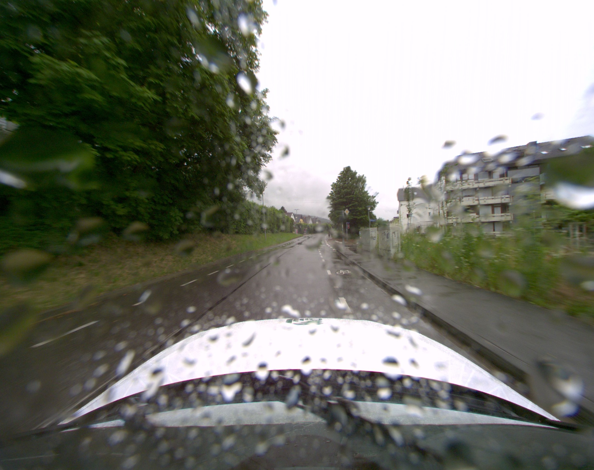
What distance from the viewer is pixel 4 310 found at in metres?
4.36

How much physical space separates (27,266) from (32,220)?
1458mm

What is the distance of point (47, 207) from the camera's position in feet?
23.8

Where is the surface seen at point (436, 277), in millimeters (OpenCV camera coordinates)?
(3909, 1249, 6406)

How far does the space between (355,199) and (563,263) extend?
144 feet

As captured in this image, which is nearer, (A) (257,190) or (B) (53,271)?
(B) (53,271)

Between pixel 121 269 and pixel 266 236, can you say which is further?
pixel 266 236

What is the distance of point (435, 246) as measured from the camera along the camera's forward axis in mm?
7825

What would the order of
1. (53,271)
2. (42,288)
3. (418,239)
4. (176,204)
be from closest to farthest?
(42,288) < (53,271) < (418,239) < (176,204)

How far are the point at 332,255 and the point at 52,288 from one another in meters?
12.4

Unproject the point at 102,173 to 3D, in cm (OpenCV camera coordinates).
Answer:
(-768, -230, 860)

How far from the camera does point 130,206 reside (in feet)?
31.3

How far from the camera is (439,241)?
7.73 meters

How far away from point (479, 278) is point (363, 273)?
11.0 feet

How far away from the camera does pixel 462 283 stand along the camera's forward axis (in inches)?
225

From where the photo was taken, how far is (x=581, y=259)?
13.5 feet

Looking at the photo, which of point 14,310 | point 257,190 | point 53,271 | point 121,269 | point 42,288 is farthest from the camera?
point 257,190

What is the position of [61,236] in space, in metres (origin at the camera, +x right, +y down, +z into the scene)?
(-7.29, 0.09, 6.76)

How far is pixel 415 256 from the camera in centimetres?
864

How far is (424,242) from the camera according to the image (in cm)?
1026

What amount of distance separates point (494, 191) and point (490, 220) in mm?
4613

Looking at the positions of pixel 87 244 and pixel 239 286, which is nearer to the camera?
pixel 239 286

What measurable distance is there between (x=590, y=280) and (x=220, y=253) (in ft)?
50.3
